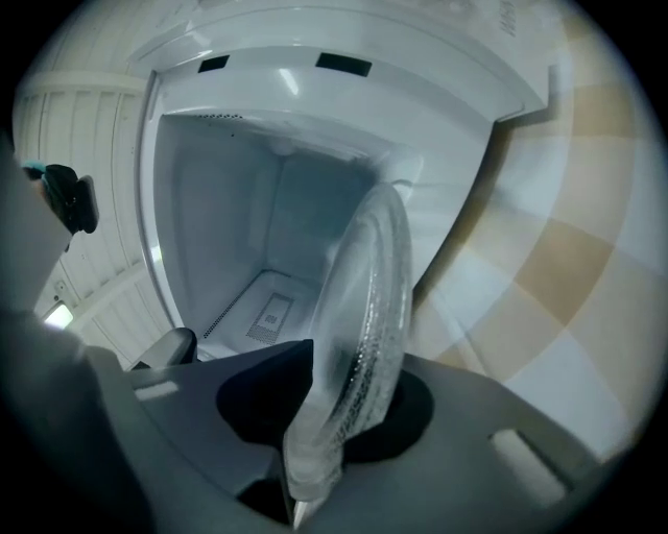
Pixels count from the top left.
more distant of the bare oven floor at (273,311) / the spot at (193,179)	The bare oven floor at (273,311)
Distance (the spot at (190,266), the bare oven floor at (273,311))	18.9 cm
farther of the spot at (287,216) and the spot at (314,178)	The spot at (287,216)
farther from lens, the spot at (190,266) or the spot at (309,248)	The spot at (309,248)
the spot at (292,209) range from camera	30.3 cm
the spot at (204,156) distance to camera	13.6 cm
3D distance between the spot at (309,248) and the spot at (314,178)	14.9 cm
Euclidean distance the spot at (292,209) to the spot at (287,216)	2.0 cm
